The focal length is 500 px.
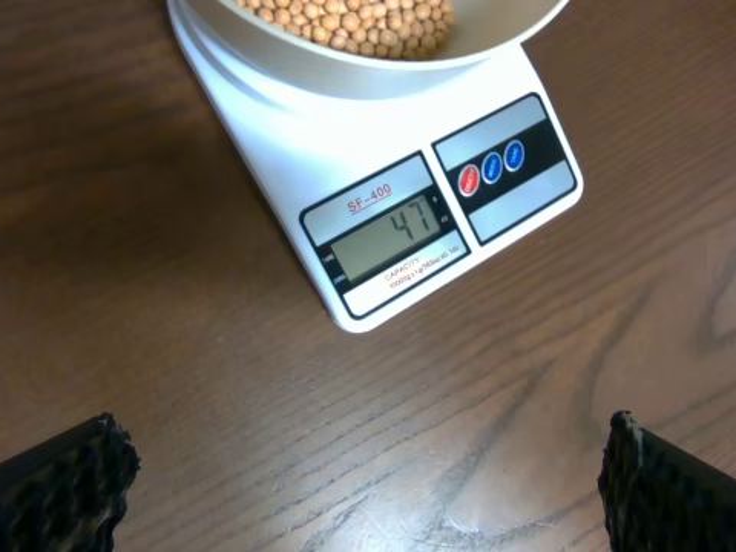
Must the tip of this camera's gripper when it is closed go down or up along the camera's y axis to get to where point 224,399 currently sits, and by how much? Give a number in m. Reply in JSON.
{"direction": "down", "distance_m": 0.021}

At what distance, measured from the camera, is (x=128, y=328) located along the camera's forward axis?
214 mm

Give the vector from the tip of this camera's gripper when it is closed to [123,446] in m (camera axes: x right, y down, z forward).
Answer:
(-0.048, 0.000, 0.002)

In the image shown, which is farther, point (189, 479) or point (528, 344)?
point (528, 344)

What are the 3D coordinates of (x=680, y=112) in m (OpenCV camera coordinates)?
(0.191, -0.100, 0.301)

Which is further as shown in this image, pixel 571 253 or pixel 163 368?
pixel 571 253

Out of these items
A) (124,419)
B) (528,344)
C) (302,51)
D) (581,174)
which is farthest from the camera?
(581,174)

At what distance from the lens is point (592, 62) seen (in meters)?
0.289

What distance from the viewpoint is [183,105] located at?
0.758ft

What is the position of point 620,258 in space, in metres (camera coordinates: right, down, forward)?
(0.142, -0.010, 0.278)

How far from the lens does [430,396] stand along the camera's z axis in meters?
0.243

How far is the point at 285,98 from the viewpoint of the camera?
0.681 feet

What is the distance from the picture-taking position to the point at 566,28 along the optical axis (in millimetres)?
288

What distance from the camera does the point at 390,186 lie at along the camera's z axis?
229 mm

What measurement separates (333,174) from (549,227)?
0.411 feet

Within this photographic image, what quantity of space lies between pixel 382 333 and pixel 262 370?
59 millimetres

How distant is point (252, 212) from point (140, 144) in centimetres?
5.8

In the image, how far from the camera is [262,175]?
8.46 inches

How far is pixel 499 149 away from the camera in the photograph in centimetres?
24.6

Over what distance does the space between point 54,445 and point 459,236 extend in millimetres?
192

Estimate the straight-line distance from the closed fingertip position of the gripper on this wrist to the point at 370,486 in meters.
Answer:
0.150

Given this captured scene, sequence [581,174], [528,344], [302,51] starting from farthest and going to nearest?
[581,174] → [528,344] → [302,51]

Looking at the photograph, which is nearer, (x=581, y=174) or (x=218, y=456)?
(x=218, y=456)

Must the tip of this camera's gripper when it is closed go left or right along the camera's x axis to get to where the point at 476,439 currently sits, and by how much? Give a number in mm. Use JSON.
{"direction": "right", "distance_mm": 54}

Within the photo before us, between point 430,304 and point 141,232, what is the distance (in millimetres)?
138

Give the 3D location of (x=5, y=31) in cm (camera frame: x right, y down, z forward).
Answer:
(-15.9, -10.7, 21.7)

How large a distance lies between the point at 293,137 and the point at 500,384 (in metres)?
0.157
